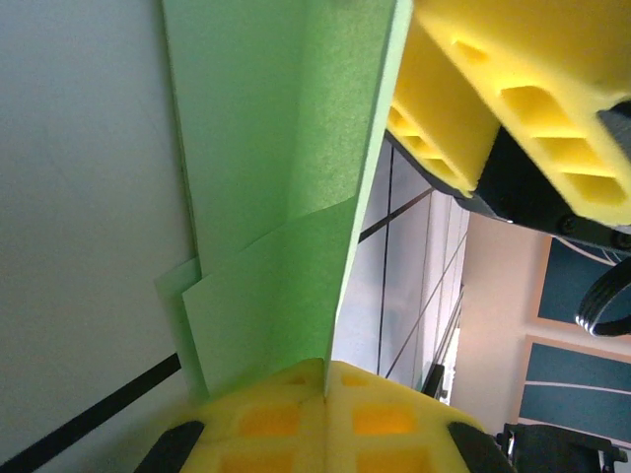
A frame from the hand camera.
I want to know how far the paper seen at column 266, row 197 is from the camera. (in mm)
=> Around 84 millimeters.
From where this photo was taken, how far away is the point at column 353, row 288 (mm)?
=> Around 156 millimeters.
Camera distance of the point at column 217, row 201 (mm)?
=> Around 74 millimeters.
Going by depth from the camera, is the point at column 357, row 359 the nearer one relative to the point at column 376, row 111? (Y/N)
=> N.
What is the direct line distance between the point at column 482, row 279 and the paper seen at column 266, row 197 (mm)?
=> Around 594 millimeters.
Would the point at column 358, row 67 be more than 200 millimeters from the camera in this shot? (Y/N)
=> N.
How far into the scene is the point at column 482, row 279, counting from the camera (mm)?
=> Around 607 millimeters.
